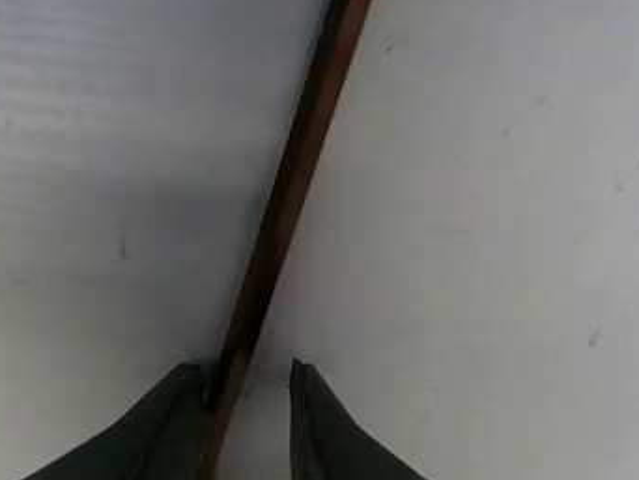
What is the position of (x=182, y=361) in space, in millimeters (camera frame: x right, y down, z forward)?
(-28, 25, 145)

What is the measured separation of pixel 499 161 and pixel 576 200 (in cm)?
1.9

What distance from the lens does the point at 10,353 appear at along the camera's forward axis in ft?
0.451

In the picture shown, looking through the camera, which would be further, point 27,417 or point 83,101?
point 27,417

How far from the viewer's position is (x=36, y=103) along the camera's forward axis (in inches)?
4.60

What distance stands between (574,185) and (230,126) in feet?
0.215

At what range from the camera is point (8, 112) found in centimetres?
11.7

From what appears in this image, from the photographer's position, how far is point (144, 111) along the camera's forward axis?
0.395 feet

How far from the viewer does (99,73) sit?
0.382 ft

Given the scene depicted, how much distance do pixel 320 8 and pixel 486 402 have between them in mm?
94

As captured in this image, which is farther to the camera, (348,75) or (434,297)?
(434,297)

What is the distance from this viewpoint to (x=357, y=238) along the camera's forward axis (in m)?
0.139

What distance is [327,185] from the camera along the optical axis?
0.434ft

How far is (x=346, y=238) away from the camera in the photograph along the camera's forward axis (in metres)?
0.138

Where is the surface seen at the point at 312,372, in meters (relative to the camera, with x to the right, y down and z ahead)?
(-0.001, 0.025, 0.136)

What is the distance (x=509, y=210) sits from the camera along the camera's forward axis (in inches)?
5.55

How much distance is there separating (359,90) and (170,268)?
0.046 m

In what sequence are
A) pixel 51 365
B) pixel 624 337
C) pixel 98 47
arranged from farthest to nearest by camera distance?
1. pixel 624 337
2. pixel 51 365
3. pixel 98 47

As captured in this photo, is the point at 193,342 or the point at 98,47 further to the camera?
the point at 193,342

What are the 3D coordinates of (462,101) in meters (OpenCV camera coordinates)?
(0.024, -0.023, 0.129)

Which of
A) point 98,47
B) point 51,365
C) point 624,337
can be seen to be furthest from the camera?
point 624,337

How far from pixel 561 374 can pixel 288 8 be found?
0.100 meters
